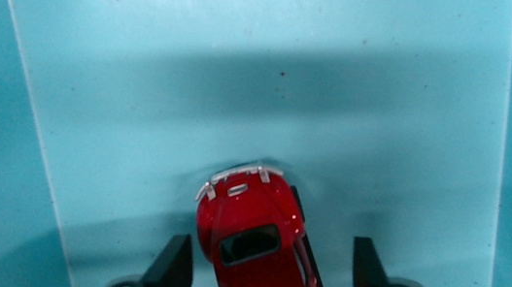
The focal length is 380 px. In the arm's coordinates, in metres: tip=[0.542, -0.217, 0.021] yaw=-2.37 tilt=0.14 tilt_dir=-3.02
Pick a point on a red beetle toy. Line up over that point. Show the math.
Red beetle toy: at (258, 271)
Going straight down, the gripper lands at: (274, 254)
Offset right in the picture ≈ -0.007 m
Offset up in the picture ≈ 0.003 m
Picture right, in the arm's axes = (cos(yaw), sin(yaw)) = (cos(-2.37), sin(-2.37)) = (-0.717, -0.697)
Picture up, in the arm's axes = (-sin(yaw), cos(yaw)) = (0.697, -0.717)
Move = offset right × picture right + offset up × picture up = -0.007 × (-0.717, -0.697) + 0.003 × (0.697, -0.717) = (0.007, 0.003) m
Target = tip + move = (0.542, -0.217) + (0.007, 0.003) = (0.549, -0.214) m
Distance to move = √(0.007² + 0.003²) = 0.008 m
Lined up already (within 0.02 m)? 0.008 < 0.02, so yes
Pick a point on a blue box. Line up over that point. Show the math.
Blue box: at (279, 29)
Going straight down, the gripper lands at: (274, 254)
Offset right in the picture ≈ 0.005 m
Offset up in the picture ≈ 0.096 m
Picture right, in the arm's axes = (cos(yaw), sin(yaw)) = (cos(-2.37), sin(-2.37)) = (-0.717, -0.697)
Picture up, in the arm's axes = (-sin(yaw), cos(yaw)) = (0.697, -0.717)
Move = offset right × picture right + offset up × picture up = 0.005 × (-0.717, -0.697) + 0.096 × (0.697, -0.717) = (0.063, -0.072) m
Target = tip + move = (0.542, -0.217) + (0.063, -0.072) = (0.605, -0.289) m
Distance to move = √(0.063² + (-0.072)²) = 0.096 m
Lined up already (within 0.02 m)? 0.096 ≥ 0.02, so no
